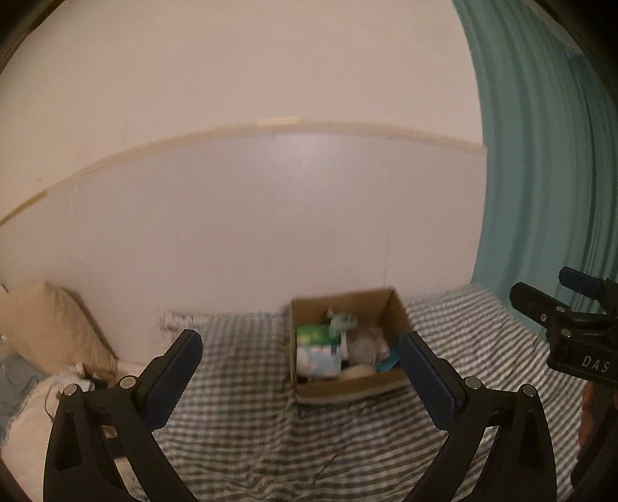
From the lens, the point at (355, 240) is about 514 millimeters away.
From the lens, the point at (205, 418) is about 319 millimeters away.
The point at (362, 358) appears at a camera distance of 372 millimeters.
